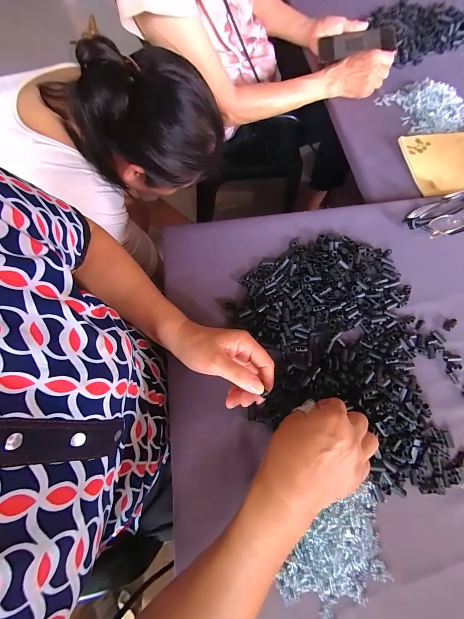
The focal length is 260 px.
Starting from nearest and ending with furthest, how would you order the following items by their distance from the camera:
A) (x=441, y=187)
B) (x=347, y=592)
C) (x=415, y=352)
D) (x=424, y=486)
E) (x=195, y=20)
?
(x=347, y=592) < (x=424, y=486) < (x=415, y=352) < (x=195, y=20) < (x=441, y=187)

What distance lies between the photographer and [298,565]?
284 millimetres

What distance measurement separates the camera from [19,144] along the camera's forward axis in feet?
1.24

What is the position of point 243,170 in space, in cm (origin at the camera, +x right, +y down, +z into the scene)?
(3.5, -41.9, 75.4)

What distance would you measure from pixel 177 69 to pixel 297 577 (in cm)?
62.8

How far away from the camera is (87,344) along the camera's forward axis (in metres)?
0.22

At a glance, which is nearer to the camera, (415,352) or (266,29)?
(415,352)

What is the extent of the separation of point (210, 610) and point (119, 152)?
52.8 centimetres

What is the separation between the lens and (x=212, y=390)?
1.144 feet

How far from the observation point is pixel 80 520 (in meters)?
0.20

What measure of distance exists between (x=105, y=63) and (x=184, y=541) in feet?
1.90

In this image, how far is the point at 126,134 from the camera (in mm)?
368

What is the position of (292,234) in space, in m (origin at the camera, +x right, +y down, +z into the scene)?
(0.097, -0.121, 0.406)

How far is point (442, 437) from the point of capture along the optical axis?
32.0 centimetres

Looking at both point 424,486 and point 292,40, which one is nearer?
point 424,486

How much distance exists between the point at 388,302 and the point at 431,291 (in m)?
0.07

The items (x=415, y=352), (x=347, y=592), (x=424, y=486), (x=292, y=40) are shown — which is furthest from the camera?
(x=292, y=40)

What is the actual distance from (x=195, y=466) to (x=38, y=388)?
0.21 m

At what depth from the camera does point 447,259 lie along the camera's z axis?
1.278ft

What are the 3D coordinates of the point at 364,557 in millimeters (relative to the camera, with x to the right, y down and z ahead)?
(140, 261, 282)

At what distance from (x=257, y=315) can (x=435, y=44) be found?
806 mm

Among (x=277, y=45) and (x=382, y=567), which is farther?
(x=277, y=45)

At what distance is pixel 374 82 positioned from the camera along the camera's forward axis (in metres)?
0.51
